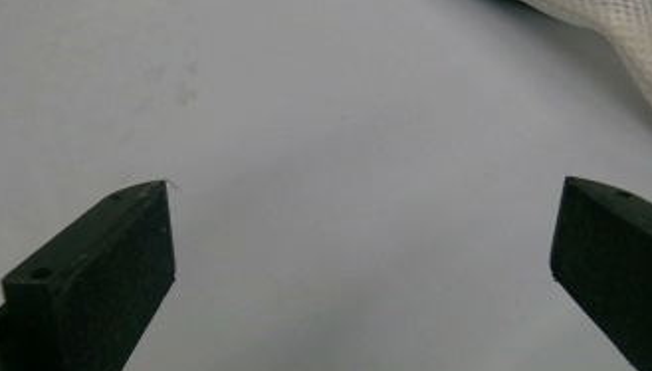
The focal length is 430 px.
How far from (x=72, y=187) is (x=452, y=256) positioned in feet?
0.541

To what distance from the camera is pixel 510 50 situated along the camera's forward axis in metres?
0.221

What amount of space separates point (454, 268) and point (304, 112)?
0.328 ft

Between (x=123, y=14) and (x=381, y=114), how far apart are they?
18.5 centimetres

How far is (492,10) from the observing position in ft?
0.795

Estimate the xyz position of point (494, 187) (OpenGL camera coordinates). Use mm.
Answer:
(68, -1, -175)

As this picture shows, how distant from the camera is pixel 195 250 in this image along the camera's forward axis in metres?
0.167

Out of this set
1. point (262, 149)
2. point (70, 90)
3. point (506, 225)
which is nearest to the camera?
point (506, 225)

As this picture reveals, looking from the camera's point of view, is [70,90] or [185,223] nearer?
[185,223]

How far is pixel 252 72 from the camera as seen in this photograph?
8.89 inches

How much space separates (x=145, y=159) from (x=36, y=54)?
0.410 ft

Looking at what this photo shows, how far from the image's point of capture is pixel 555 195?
171 mm

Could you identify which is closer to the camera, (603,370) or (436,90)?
(603,370)

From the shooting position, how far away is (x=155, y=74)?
23.1cm

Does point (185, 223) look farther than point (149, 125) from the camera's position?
No

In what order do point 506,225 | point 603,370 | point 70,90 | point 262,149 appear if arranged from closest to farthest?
point 603,370 < point 506,225 < point 262,149 < point 70,90

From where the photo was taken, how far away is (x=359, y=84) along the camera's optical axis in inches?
8.44

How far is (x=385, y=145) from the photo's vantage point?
19.1 centimetres

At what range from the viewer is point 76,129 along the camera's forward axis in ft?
0.690

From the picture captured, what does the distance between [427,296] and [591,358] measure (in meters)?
0.052

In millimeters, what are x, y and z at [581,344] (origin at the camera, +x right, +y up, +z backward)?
(81, -50, -139)

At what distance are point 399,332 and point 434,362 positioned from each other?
14 mm

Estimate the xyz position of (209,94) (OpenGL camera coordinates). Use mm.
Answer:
(-60, 47, -219)
